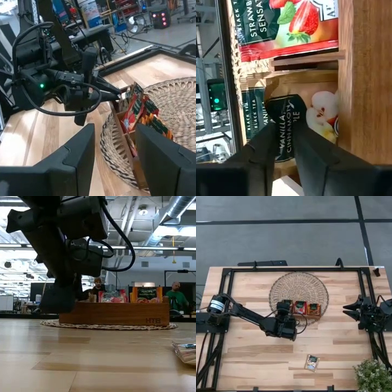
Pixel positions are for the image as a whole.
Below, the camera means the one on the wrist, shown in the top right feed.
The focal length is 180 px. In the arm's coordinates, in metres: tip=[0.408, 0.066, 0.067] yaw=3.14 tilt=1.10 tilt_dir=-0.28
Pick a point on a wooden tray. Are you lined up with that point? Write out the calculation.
Wooden tray: at (371, 81)
Spot straight below the gripper: (355, 119)
Offset right in the image ≈ 0.029 m
Offset up in the image ≈ 0.029 m
Image right, in the arm's axes = (cos(yaw), sin(yaw)) = (cos(3.14), sin(3.14)) = (-1.000, 0.002)
Image up, in the arm's axes = (-sin(yaw), cos(yaw)) = (-0.002, -1.000)
Move = offset right * image right + offset up * image up = 0.029 * (-1.000, 0.002) + 0.029 * (-0.002, -1.000) = (-0.029, -0.029) m
Target = tip + move = (0.408, 0.066) + (-0.029, -0.029) = (0.379, 0.037) m
Length of the move = sqrt((-0.029)^2 + (-0.029)^2) = 0.041 m
Lined up (within 0.02 m)? 0.041 >= 0.02, so no
